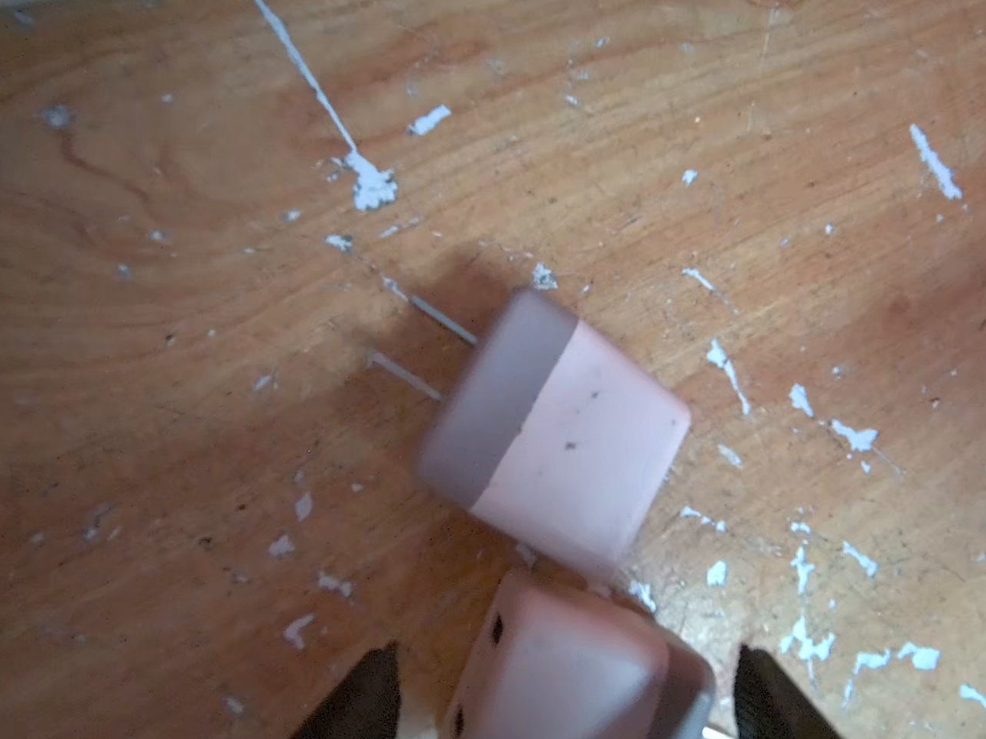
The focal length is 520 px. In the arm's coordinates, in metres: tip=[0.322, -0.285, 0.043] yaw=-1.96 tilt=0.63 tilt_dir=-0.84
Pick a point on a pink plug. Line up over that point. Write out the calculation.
Pink plug: at (565, 733)
Where the gripper would land: (560, 673)
Gap right in the image ≈ 0.001 m
Gap up in the image ≈ -0.010 m
Image right, in the arm's axes = (cos(yaw), sin(yaw)) = (cos(-1.96), sin(-1.96)) = (-0.379, -0.925)
Image up, in the arm's axes = (-sin(yaw), cos(yaw)) = (0.925, -0.379)
Move = gap right × image right + gap up × image up = 0.001 × (-0.379, -0.925) + (-0.010) × (0.925, -0.379) = (-0.010, 0.003) m
Goal = tip + move = (0.322, -0.285) + (-0.010, 0.003) = (0.312, -0.282) m
Distance to move = √((-0.010)² + 0.003²) = 0.010 m
Lined up before the move (within 0.02 m)? 0.010 < 0.02, so yes
